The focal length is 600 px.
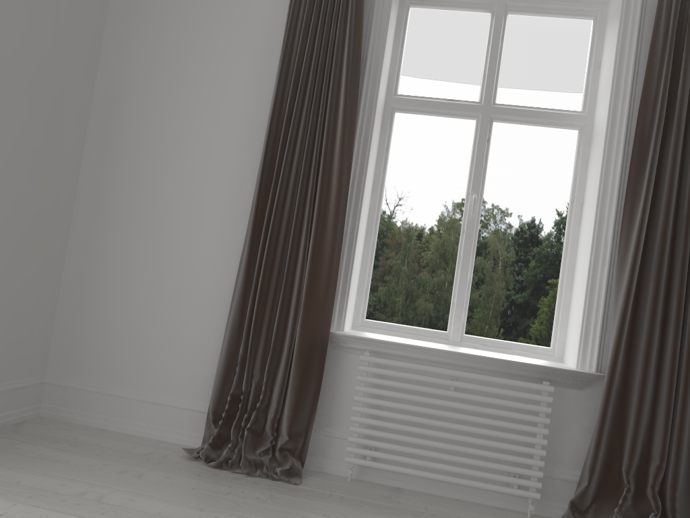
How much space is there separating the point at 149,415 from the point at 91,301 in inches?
26.5

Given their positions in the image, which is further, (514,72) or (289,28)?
(514,72)

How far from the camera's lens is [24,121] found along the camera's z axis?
2.75 meters

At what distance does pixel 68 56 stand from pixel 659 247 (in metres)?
2.94

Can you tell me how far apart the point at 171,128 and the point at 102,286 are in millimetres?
912

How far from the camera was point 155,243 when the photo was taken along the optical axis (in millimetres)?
3122

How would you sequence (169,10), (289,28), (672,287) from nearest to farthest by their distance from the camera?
(672,287), (289,28), (169,10)

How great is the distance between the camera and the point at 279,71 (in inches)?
116

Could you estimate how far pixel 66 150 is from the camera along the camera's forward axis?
308 cm

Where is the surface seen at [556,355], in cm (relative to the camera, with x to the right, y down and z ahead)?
(109, 50, 309)

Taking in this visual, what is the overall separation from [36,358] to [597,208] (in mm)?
2892

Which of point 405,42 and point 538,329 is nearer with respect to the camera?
point 538,329

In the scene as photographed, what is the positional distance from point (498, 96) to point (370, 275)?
1202 millimetres

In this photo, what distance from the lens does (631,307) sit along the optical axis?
2621 mm

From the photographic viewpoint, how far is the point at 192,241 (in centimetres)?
309

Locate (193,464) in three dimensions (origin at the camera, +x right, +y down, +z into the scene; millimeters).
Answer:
(-689, 935, 2724)

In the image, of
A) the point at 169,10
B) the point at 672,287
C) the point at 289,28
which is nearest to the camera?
the point at 672,287

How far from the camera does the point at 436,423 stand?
273cm

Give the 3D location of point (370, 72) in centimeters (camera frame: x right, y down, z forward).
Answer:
(13, -94, 302)

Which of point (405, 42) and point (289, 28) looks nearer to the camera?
point (289, 28)

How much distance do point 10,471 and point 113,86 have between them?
197 centimetres

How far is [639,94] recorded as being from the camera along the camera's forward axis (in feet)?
9.23

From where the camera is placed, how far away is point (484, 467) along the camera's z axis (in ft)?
9.16
